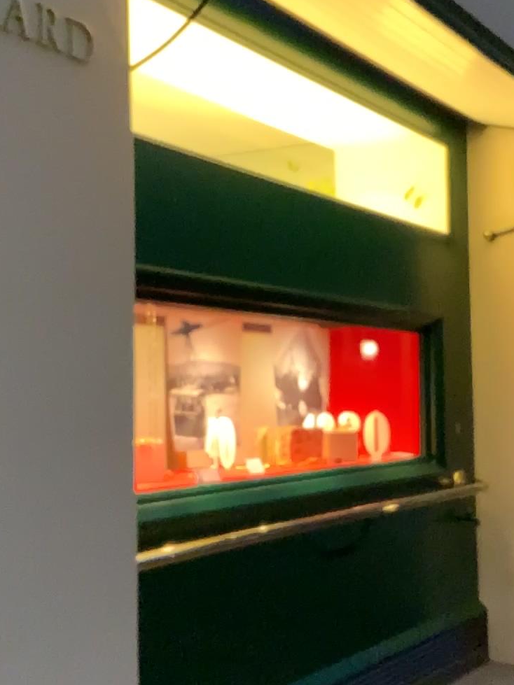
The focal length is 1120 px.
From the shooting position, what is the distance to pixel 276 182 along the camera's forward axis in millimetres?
4195

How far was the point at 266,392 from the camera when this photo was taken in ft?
15.9

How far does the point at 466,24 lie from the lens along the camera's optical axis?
153 inches

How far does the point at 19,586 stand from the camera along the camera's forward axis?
2.53 meters

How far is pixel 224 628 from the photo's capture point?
3834mm

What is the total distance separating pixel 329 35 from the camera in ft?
13.5

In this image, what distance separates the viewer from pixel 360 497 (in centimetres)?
476

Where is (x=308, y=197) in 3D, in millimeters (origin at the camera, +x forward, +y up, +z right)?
(4407, 567, 202)

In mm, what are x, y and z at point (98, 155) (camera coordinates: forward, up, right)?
(2828, 468, -397)

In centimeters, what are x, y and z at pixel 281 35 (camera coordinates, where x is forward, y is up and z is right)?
(422, 116, 10)

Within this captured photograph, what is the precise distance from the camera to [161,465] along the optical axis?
13.2 ft

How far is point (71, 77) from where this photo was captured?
275cm
